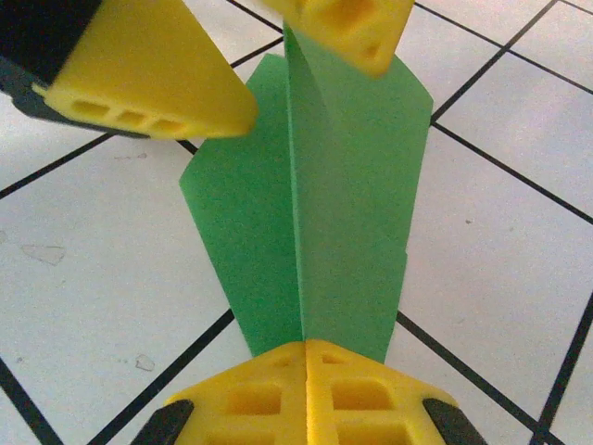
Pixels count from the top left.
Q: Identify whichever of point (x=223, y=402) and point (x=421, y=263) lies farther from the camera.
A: Point (x=421, y=263).
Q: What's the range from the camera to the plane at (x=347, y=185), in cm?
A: 14.6 cm.
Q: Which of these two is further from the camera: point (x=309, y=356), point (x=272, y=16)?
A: Point (x=272, y=16).
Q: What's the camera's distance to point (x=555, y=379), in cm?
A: 12.5 cm.
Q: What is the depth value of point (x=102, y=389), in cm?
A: 11.0 cm.
